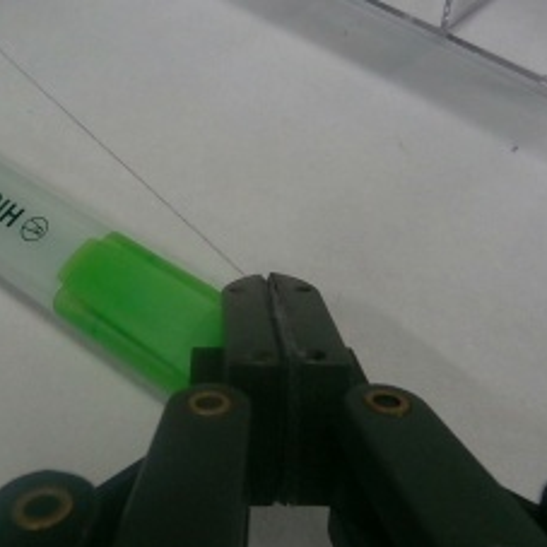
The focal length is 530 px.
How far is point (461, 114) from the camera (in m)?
0.135
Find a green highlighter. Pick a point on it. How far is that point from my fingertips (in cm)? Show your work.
Where the fingertips would meet: pixel (259, 319), depth ≈ 11.2 cm
Green highlighter: pixel (124, 295), depth ≈ 11.2 cm
Forward = object depth − fingertip depth = 11.2 − 11.2 = 0.0 cm
Right of the fingertips ≈ -2.9 cm
Down from the fingertips ≈ -0.5 cm
Straight-line distance = √(forward² + right² + down²) = √(0.0² + (-2.9)² + (-0.5)²) = 2.9 cm
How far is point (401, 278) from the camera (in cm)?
11.7
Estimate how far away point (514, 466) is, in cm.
9.6
